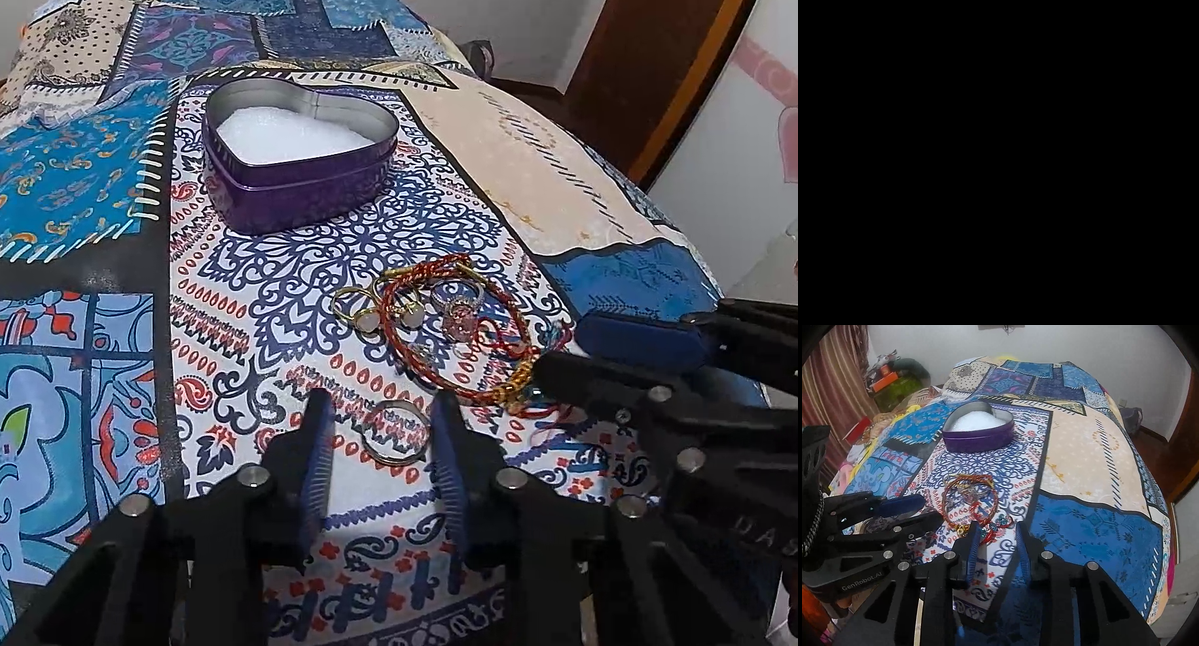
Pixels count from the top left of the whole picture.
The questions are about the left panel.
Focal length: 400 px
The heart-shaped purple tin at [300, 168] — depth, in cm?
14.6 centimeters
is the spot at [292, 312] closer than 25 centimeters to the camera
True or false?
true
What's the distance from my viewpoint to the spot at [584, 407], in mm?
114 millimeters
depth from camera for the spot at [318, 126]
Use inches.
7.7 inches
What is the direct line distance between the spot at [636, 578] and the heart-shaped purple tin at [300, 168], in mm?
163 millimeters
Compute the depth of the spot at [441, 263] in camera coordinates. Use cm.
17.0 centimeters
